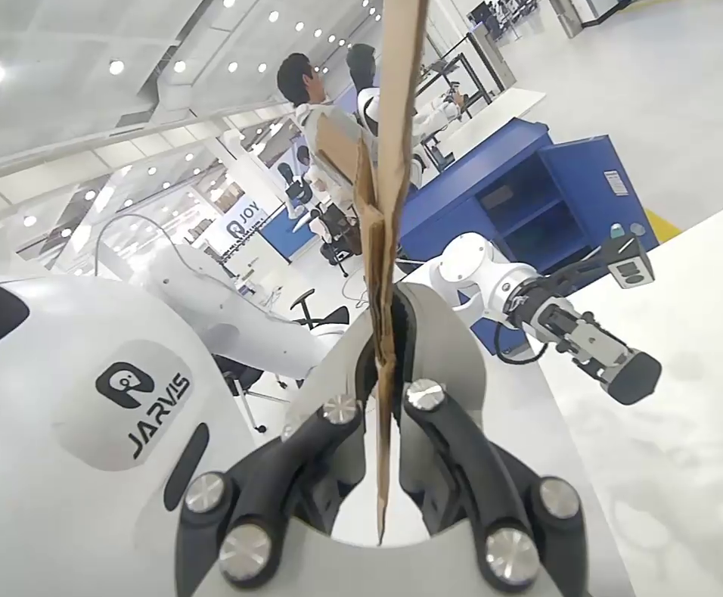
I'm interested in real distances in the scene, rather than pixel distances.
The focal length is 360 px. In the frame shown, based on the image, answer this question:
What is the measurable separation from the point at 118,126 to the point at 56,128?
0.871 meters

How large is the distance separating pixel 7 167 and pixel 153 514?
5.133m

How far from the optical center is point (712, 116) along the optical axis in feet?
6.300

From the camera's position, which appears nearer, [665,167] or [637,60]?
[665,167]

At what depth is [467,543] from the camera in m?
0.060

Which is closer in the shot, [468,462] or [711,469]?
[468,462]

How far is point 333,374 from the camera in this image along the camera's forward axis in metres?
0.098

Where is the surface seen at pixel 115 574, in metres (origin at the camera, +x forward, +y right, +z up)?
(0.191, -0.139, -0.156)

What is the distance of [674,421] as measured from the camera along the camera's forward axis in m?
0.442

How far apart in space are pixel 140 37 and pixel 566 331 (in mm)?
5190

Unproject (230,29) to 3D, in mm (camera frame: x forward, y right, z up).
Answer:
(4716, -1727, 3606)

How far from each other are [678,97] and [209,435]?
3.390m

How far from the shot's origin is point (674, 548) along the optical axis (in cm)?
35.3

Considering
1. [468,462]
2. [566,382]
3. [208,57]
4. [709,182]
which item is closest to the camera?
[468,462]

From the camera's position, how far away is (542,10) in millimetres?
5106

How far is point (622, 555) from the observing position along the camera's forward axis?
1.251 ft

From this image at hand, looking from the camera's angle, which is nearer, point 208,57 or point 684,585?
point 684,585

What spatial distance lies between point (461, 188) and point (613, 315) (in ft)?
2.826

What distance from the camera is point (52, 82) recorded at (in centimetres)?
340.0

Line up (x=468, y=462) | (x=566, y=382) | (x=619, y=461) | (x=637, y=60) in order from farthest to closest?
1. (x=637, y=60)
2. (x=566, y=382)
3. (x=619, y=461)
4. (x=468, y=462)

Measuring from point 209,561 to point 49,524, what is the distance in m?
0.192

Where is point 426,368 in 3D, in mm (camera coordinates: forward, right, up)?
(95, 18, -18)

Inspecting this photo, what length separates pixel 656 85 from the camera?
261.1 cm
